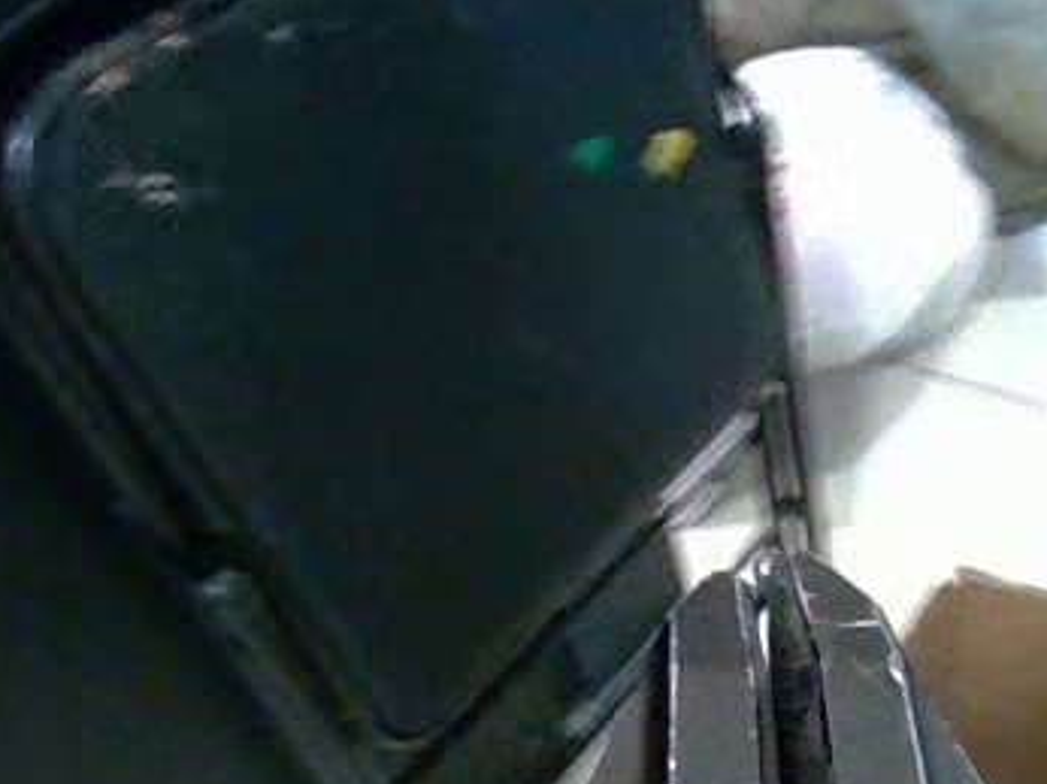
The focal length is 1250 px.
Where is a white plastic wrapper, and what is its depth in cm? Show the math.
Position in the image: (882, 198)
Opposite edges: (846, 48), (909, 341)
Apparent size = √((909 − 846)² + (341 − 48)²) = 300 px
Physical size ≈ 28.6 cm
Depth = focal length × physical size ÷ apparent size = 1250 × 28.6 ÷ 300 = 119.2 cm
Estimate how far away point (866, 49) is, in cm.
121.7
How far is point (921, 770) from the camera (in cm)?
7.8
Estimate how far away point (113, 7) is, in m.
0.462
